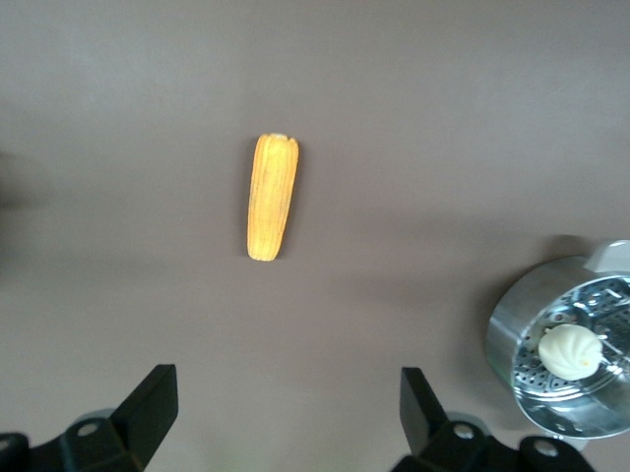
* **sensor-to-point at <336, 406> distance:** 58 centimetres
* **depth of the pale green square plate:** pale green square plate not visible
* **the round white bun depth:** 53 centimetres
